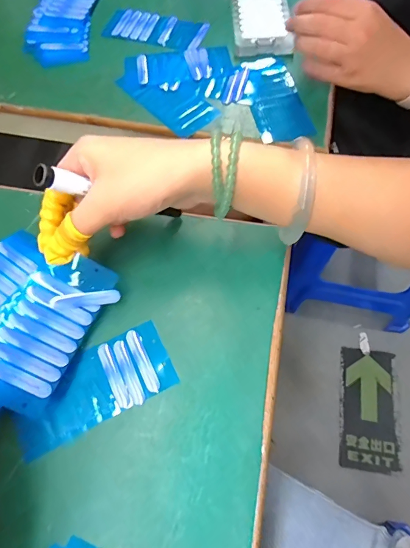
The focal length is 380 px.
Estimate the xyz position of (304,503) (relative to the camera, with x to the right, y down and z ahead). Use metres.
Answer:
(0.112, 0.258, 0.433)

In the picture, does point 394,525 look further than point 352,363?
No

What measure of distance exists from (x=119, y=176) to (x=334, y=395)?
36.86 inches

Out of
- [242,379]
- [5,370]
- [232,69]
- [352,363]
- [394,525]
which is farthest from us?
[352,363]

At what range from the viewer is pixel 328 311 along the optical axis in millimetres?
1099

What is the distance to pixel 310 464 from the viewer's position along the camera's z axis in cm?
93.3

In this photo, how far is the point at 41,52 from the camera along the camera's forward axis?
17.93 inches

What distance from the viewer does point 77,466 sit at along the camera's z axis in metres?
0.267

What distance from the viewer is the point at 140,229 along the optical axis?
338 mm

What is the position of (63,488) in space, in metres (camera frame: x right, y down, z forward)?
(-0.096, 0.145, 0.260)

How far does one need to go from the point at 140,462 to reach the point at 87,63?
424mm

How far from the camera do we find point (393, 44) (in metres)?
0.368

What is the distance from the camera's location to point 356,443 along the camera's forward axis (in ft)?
3.161

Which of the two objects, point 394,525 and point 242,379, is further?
point 394,525

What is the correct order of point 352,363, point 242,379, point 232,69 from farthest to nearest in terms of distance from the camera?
point 352,363 → point 232,69 → point 242,379

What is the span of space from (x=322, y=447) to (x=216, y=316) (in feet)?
2.650

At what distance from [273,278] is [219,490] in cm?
16.1

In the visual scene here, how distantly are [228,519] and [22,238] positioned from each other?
271 mm

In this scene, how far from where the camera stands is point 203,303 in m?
0.315

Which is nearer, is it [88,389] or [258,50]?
[88,389]

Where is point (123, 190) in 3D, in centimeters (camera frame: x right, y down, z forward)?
(-5.2, -5.3, 24.5)

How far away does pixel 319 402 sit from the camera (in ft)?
3.266

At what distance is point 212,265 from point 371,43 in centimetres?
25.9
